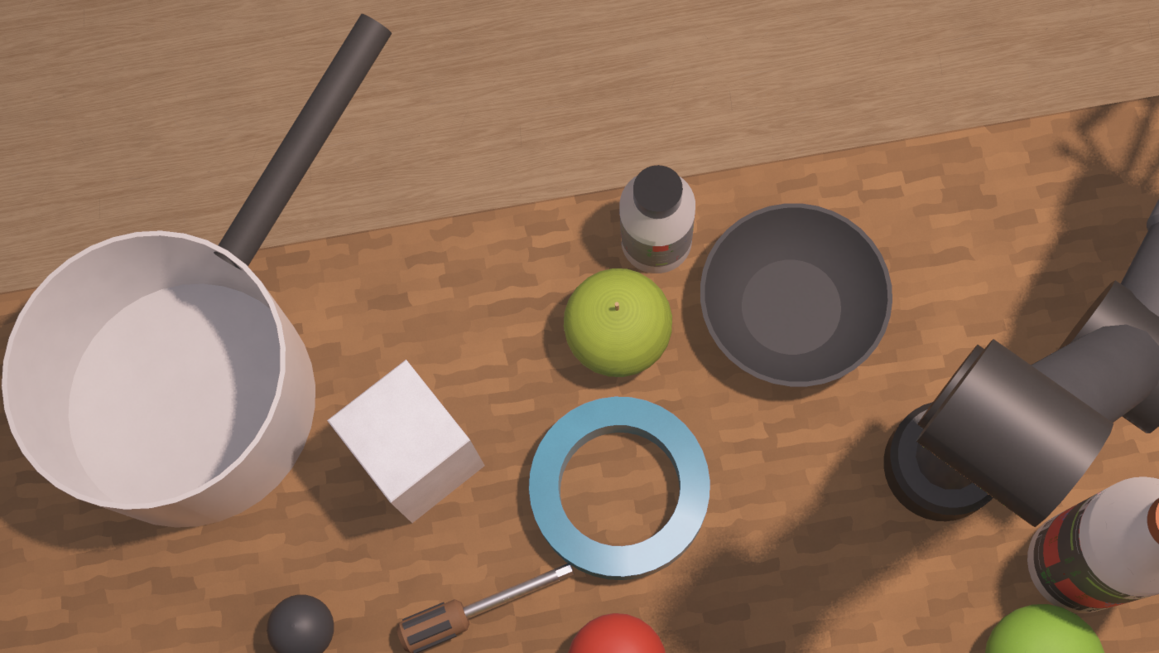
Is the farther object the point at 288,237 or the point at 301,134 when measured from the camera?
the point at 288,237

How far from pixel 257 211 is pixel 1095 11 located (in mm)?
1235

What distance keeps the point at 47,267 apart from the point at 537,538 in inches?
40.27

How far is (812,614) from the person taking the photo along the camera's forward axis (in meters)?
0.915

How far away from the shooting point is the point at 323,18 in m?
1.810

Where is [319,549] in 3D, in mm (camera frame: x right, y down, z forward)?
(-165, 142, 938)

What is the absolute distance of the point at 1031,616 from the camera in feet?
2.819

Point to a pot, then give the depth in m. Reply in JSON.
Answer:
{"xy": [176, 350], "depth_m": 0.973}

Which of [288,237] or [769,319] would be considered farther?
[288,237]

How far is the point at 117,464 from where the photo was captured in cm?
95.4

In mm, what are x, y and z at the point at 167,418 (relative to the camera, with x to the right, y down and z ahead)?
(-268, 60, 961)

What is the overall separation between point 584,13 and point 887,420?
3.209 ft

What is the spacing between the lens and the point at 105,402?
3.169ft

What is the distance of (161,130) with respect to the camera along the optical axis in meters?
1.779

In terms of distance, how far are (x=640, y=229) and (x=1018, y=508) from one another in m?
0.364

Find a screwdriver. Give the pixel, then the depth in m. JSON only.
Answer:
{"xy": [457, 616], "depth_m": 0.903}

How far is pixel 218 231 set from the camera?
1741 millimetres

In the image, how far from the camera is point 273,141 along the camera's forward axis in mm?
1769
